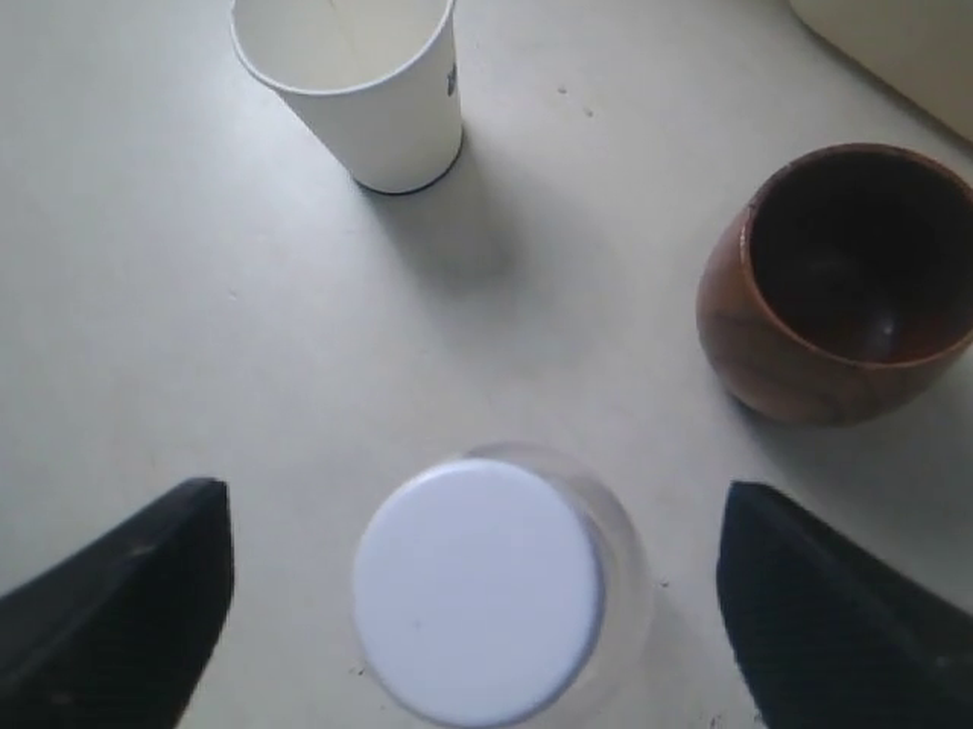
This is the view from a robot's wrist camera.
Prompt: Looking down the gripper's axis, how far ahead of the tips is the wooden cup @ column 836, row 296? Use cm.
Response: The wooden cup @ column 836, row 296 is 14.5 centimetres ahead.

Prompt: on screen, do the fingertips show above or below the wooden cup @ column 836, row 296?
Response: The fingertips appear below the wooden cup @ column 836, row 296 in the picture.

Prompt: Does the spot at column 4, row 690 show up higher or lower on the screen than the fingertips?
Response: In the camera image, the spot at column 4, row 690 appears lower than the fingertips.

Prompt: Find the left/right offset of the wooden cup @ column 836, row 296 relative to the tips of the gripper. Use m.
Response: About 0.124 metres right.

